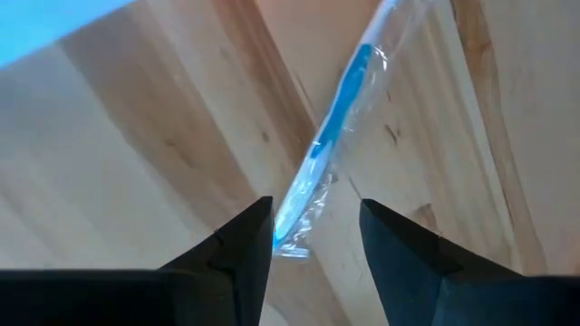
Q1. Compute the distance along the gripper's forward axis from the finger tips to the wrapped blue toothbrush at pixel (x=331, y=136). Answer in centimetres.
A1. 5.6 cm.

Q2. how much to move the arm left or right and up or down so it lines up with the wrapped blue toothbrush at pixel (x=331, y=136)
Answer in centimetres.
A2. Right 1.0 cm, up 1.7 cm.

